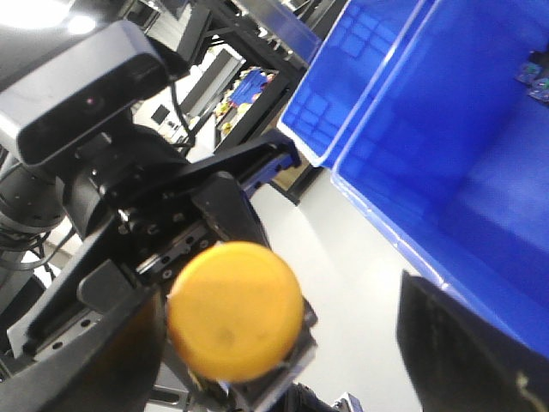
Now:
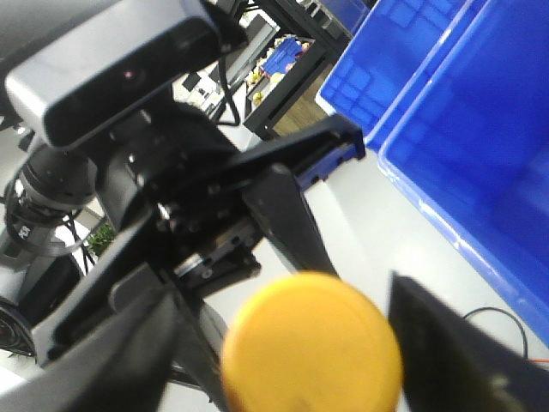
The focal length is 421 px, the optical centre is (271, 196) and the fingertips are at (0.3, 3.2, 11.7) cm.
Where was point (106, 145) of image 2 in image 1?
[72, 165]
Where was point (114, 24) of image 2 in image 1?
[75, 61]
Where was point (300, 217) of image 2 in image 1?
[241, 214]
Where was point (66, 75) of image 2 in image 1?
[35, 103]
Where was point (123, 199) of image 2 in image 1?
[88, 208]
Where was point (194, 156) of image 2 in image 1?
[149, 168]
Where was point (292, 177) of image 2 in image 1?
[235, 182]
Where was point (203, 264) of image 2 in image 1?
[161, 262]
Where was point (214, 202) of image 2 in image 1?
[168, 206]
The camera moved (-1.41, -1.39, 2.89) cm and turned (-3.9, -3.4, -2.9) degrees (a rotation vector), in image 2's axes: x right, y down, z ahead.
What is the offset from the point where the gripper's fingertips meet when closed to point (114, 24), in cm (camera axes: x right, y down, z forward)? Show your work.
Match in image 1: (75, 61)
Lens distortion: small
Without the rotation = (75, 61) rotated by (3.9, 3.4, 2.9) degrees = (108, 23)
Disparity in x = 108 − 114 = -6 px, too small to triangulate
Estimated depth ≈ 15.1 cm
Right of the camera = (x − centre x) × depth ÷ focal length = (114 − 271) × 15.1 ÷ 421 = -5.6 cm
Down from the camera = (y − centre y) × depth ÷ focal length = (24 − 196) × 15.1 ÷ 421 = -6.2 cm
Offset = (right, down, depth) − fingertips = (-5.6, -6.2, 15.1) − (0.3, 3.2, 11.7) = (-5.9, -9.4, 3.4) cm
If I closed now, would that point be between the fingertips? no
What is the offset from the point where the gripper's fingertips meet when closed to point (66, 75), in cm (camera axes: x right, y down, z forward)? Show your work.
Match in image 1: (35, 103)
Lens distortion: small, but there's too little parallax to triangulate reliably
Estimated depth ≈ 14.5 cm
Right of the camera = (x − centre x) × depth ÷ focal length = (66 − 271) × 14.5 ÷ 421 = -7.1 cm
Down from the camera = (y − centre y) × depth ÷ focal length = (75 − 196) × 14.5 ÷ 421 = -4.2 cm
Offset = (right, down, depth) − fingertips = (-7.1, -4.2, 14.5) − (0.3, 3.2, 11.7) = (-7.4, -7.4, 2.8) cm
If I closed now, would that point be between the fingertips? no
